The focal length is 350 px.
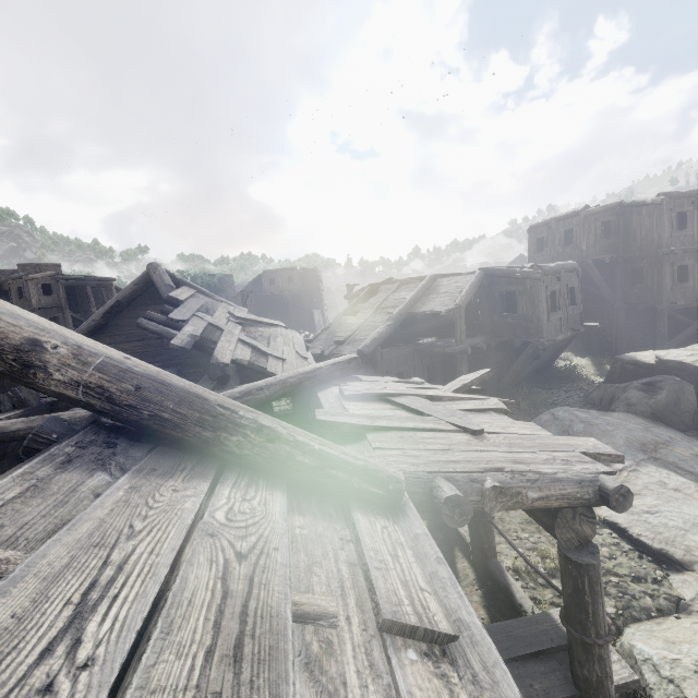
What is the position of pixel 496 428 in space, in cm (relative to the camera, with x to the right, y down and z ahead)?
(203, 109, 480)

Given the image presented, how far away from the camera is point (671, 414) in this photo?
433 inches

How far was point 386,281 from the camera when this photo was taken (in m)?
19.5

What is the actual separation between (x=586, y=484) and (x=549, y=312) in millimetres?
12436

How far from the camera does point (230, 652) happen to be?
3.40ft

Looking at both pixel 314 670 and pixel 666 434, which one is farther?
pixel 666 434

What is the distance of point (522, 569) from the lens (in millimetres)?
6168

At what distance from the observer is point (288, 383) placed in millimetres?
6270

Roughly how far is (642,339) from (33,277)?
4501cm

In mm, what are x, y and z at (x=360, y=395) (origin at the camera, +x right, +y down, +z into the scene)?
(191, 774, 5824)

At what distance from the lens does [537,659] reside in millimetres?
4414

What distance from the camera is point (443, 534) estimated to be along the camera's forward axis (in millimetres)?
7379

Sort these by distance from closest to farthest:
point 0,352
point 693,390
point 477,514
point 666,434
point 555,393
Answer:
point 0,352
point 477,514
point 666,434
point 693,390
point 555,393

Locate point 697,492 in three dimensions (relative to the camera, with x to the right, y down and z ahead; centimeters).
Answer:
(720, 296, 721)

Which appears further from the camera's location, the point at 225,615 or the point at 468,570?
the point at 468,570

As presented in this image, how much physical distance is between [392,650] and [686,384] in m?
14.1

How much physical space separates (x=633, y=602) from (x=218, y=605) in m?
7.24

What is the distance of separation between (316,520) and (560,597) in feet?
19.0

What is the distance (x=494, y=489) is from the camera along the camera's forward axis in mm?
3357

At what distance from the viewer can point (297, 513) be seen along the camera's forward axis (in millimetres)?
2256

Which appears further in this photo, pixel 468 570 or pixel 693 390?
pixel 693 390

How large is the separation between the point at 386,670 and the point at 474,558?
230 inches

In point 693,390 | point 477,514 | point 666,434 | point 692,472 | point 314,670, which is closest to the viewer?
point 314,670
